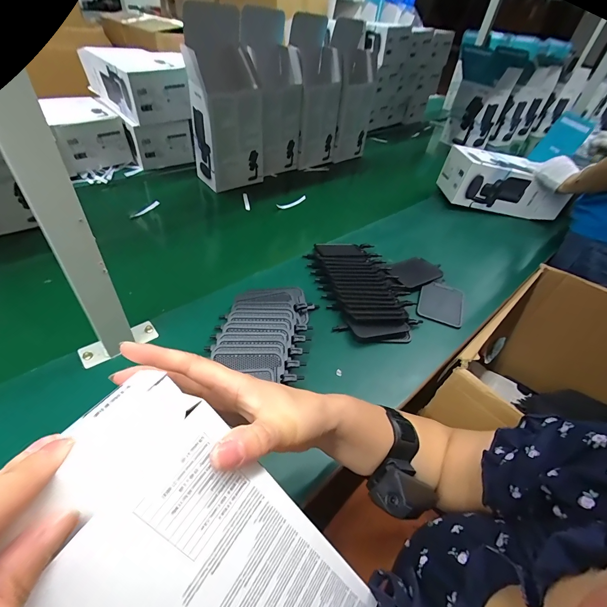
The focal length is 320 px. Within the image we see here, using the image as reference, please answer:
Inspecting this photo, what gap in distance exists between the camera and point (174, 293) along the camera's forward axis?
102.9 cm

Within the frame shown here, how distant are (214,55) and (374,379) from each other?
0.813 metres

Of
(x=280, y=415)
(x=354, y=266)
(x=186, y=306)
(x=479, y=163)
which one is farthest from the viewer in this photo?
(x=479, y=163)

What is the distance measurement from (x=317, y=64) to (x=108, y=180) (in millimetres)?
724

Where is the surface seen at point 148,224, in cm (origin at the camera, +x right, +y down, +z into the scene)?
(-45.4, -23.2, 93.7)

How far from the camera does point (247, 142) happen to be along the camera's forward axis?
0.828m

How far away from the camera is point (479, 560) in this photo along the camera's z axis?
0.191 m

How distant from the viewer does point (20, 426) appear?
396 millimetres

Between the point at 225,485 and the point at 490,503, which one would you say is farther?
the point at 490,503

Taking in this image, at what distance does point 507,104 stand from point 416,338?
125.2 cm

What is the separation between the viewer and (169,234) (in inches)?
37.71

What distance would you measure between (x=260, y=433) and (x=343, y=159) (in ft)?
3.626

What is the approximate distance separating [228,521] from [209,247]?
89.5 cm

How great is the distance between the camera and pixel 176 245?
0.975 meters

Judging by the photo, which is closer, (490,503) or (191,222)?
(490,503)

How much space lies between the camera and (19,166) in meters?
0.272

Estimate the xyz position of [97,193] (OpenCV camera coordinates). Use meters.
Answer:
(-0.531, -0.282, 0.822)

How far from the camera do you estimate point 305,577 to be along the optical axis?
20.7 centimetres

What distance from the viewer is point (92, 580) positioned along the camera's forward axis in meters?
0.132

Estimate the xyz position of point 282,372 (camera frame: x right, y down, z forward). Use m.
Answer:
(-0.029, 0.094, 0.435)

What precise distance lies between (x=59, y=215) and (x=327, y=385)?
1.199 feet

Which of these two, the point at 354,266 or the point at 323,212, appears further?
the point at 323,212

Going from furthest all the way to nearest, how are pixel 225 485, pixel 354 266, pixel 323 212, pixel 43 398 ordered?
pixel 323 212 > pixel 354 266 > pixel 43 398 > pixel 225 485
